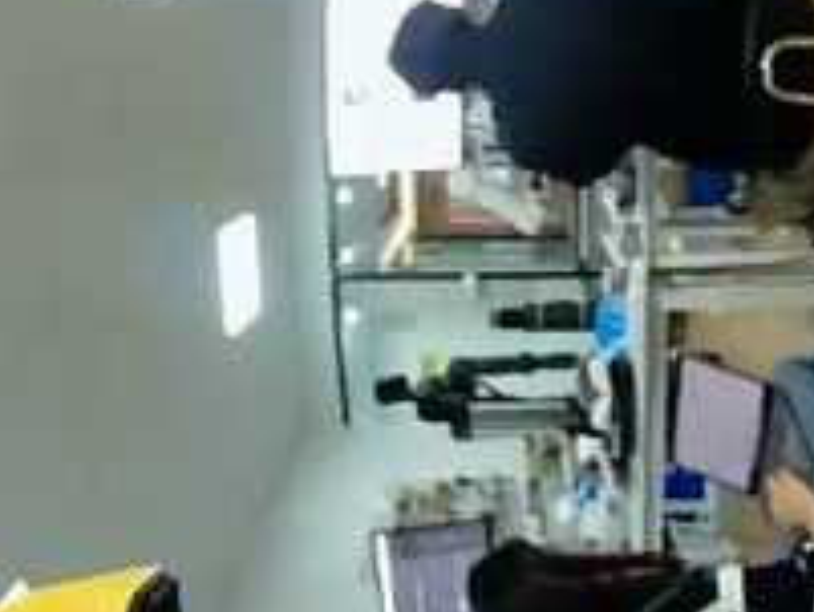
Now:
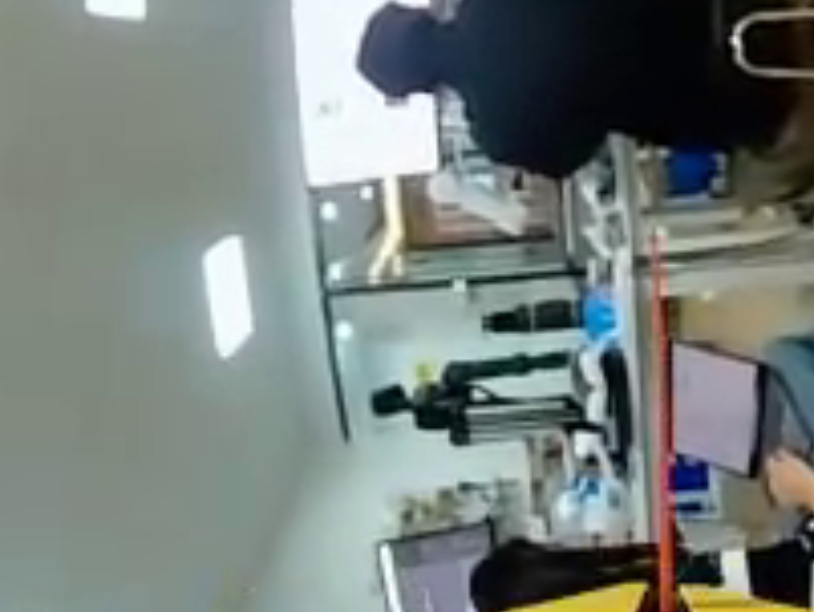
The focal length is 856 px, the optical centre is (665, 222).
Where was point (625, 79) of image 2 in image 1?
[652, 93]
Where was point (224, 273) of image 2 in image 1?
[236, 251]
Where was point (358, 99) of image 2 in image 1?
[386, 90]
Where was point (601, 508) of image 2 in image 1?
[598, 514]
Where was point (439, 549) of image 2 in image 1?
[434, 542]
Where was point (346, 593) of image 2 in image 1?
[337, 580]
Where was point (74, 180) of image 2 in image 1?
[95, 149]
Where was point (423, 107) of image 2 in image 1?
[450, 105]
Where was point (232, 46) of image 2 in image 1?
[260, 26]
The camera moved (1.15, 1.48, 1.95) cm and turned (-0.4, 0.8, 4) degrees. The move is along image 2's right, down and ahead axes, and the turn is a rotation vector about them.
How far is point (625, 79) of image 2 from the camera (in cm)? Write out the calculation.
In image 1: (652, 93)
Lens distortion: small
Corrected for the turn = (652, 93) rotated by (0.4, -0.8, -4) degrees = (631, 88)
Parallax in y = 88 - 79 = 9 px, too small to triangulate
Depth ≈ 142.3 cm
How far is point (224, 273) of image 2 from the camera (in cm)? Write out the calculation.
In image 1: (236, 251)
Lens distortion: too large to triangulate
Depth ≈ 429.3 cm
